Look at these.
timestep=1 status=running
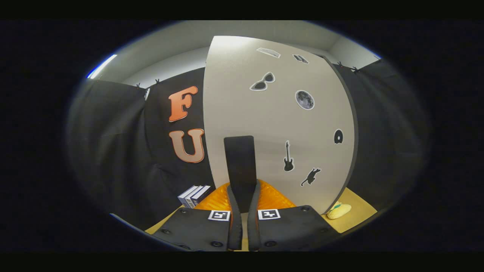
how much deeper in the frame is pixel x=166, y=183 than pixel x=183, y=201 roughly 390 mm
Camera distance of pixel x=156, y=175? roughly 805 mm
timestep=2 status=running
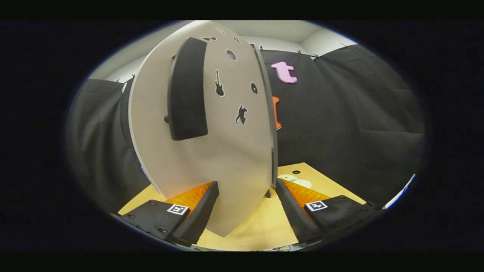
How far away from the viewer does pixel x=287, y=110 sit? roughly 860 mm
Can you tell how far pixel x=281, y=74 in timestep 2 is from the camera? roughly 817 mm
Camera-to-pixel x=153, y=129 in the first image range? roughly 811 mm
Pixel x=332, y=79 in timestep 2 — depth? roughly 768 mm
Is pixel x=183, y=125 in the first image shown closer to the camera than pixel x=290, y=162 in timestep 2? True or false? true
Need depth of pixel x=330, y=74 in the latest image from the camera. roughly 767 mm
